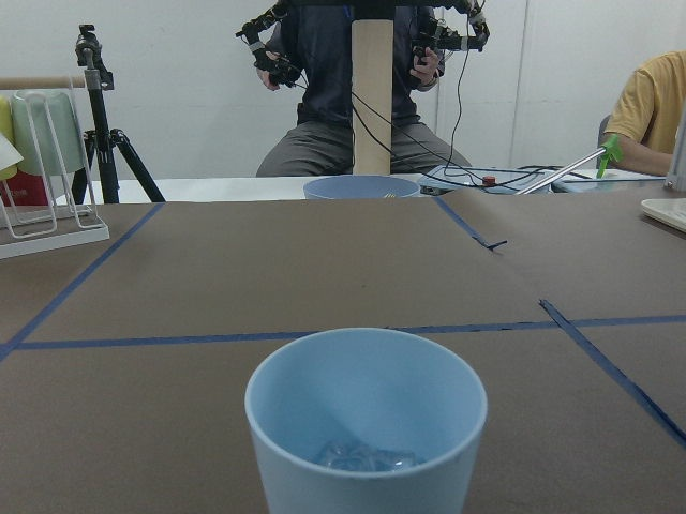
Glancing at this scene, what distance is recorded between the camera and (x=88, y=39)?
795 mm

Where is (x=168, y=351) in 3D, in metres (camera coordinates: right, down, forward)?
(-0.120, 0.063, 0.343)

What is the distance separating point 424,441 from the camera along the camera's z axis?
19.5 cm

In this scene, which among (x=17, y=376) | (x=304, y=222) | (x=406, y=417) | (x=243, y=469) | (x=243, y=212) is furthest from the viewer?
(x=243, y=212)

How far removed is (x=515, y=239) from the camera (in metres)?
0.559

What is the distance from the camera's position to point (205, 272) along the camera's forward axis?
1.556 feet

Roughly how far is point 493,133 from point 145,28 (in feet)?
5.791

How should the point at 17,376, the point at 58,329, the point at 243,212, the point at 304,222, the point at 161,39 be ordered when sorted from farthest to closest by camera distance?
the point at 161,39 → the point at 243,212 → the point at 304,222 → the point at 58,329 → the point at 17,376

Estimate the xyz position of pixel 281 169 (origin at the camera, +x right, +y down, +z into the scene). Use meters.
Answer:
(-0.181, -0.263, 1.454)

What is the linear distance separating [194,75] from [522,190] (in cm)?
184.0

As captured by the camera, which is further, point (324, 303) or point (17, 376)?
point (324, 303)

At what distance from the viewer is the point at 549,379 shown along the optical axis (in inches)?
12.15

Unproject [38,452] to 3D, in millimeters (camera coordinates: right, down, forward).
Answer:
(-155, 98, 252)

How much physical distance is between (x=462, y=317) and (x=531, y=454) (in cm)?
14.8

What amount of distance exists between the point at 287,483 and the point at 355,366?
64 millimetres

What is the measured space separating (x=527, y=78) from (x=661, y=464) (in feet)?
8.602

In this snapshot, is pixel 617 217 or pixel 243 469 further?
pixel 617 217

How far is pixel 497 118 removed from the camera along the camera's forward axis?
258.7cm

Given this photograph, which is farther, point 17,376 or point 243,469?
point 17,376

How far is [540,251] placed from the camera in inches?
20.69

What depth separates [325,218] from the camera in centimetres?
64.1

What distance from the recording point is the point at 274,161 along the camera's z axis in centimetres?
147.8

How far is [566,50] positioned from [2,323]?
274.9cm
